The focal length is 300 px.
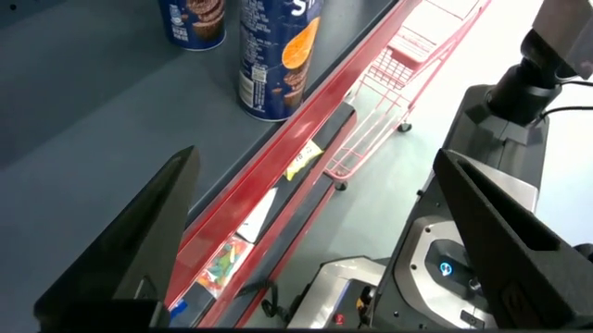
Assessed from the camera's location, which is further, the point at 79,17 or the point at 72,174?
the point at 79,17

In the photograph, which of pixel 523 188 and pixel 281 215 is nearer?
pixel 523 188

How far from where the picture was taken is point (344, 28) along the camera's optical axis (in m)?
0.397

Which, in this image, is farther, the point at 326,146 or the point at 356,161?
the point at 356,161

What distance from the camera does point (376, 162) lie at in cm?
149.4

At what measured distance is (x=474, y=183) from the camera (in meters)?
0.107

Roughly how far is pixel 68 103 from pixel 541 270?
349mm

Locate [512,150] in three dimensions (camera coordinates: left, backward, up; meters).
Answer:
(-0.357, -0.495, 0.037)

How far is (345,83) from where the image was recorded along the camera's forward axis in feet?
1.240

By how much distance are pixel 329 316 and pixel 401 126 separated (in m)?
1.104

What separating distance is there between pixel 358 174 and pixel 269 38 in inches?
49.15

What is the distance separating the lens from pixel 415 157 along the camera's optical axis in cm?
156.1

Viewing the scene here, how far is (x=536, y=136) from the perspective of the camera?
51.0 centimetres

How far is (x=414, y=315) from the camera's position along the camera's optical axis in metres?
0.360

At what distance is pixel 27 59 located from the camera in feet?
0.972

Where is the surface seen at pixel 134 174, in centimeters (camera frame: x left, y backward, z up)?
(13.3, -25.3, -0.1)

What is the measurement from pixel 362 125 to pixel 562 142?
1240 mm
